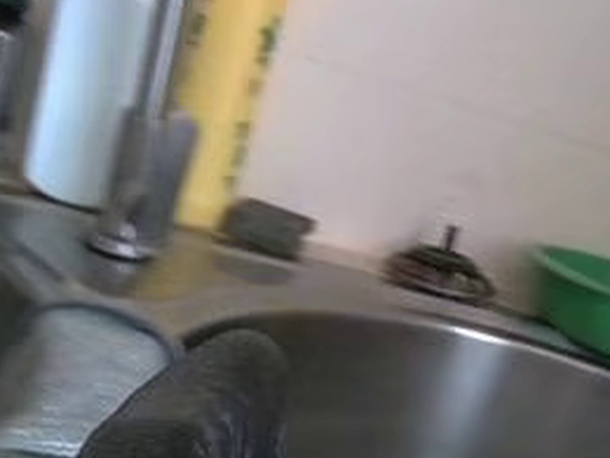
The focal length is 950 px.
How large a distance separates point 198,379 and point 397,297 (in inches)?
19.29

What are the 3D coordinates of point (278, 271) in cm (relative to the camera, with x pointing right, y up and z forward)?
(-1.5, -2.5, 55.0)

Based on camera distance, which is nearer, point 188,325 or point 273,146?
point 188,325

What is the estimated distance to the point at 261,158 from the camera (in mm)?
608

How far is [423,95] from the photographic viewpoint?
61.7 centimetres

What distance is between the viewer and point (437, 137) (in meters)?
0.626

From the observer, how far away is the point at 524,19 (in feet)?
2.024

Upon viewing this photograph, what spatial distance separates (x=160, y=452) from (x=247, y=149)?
540 millimetres

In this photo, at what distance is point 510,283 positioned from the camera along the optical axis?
641mm

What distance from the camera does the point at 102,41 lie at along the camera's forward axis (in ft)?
1.708

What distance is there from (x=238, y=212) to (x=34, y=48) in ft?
0.473

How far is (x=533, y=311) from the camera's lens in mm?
607

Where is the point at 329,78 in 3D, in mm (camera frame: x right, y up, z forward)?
(16, 92, 602)

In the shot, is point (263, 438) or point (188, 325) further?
point (188, 325)

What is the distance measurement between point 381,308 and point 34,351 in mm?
233

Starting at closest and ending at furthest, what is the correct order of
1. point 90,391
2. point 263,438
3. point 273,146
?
point 263,438 < point 90,391 < point 273,146

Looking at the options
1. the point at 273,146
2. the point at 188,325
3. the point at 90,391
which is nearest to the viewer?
the point at 90,391

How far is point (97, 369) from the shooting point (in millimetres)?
339

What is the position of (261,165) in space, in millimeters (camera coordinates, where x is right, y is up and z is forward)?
(-26, 39, 609)

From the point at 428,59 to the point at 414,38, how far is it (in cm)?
1.6

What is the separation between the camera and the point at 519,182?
2.117 feet

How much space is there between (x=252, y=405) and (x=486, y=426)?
0.487 metres
